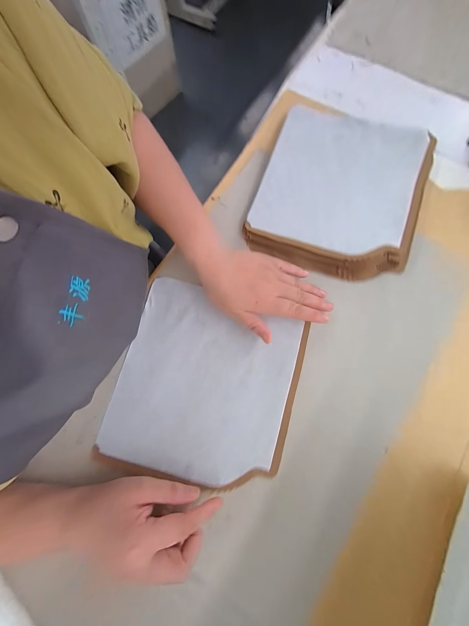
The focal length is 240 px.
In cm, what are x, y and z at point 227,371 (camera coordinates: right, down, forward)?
(-0.9, 7.6, 30.3)

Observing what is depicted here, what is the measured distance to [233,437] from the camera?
11.07 inches

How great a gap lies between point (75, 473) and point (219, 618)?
0.213 m

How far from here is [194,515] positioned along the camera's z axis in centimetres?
22.8

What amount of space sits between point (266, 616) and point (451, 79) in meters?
0.858

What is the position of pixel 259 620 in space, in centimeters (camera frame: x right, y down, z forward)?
(2.5, 31.4, 23.3)

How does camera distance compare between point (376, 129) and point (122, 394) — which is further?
point (376, 129)

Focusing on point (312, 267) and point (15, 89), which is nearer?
point (15, 89)

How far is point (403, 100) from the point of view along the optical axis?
41.1cm

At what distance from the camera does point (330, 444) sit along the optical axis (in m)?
0.285

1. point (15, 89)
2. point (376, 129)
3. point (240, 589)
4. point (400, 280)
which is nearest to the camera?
point (15, 89)

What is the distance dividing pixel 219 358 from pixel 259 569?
22.6 cm

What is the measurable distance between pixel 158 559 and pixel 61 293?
241 mm

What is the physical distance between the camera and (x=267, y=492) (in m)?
0.266

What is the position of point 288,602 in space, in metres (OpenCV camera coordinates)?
(0.057, 0.304, 0.240)

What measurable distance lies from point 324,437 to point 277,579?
152mm

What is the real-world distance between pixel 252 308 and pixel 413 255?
0.258m

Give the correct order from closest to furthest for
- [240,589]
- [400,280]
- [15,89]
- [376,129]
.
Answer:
[15,89]
[240,589]
[400,280]
[376,129]

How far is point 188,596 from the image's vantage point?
9.34 inches

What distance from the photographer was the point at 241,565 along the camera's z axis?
0.245 metres

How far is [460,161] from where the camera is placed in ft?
1.249

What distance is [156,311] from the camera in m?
0.319

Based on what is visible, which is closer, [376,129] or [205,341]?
[205,341]
